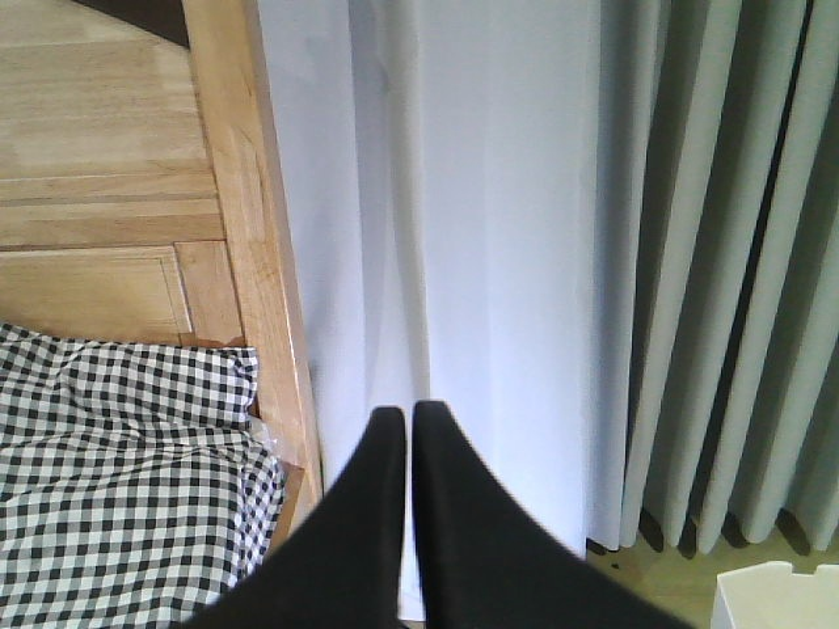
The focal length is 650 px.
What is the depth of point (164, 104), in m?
0.71
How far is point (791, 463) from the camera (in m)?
1.14
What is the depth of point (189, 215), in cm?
76.8
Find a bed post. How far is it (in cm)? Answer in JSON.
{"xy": [226, 38], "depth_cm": 67.5}
